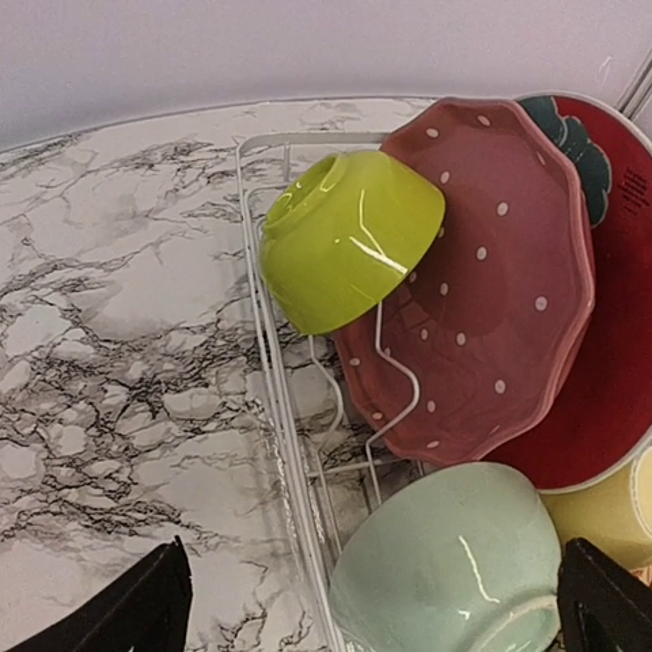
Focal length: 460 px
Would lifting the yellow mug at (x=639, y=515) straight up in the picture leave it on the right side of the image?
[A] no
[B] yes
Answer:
[B]
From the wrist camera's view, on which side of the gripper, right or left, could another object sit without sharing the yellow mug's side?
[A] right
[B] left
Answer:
[B]
